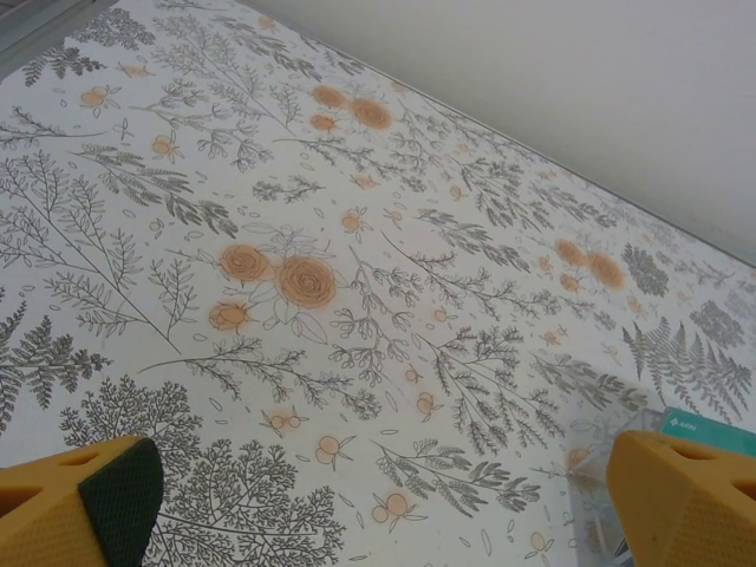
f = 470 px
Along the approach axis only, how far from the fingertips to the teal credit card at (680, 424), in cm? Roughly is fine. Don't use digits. fourteen centimetres
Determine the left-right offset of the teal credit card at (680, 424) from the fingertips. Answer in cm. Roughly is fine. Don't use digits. seventeen centimetres right
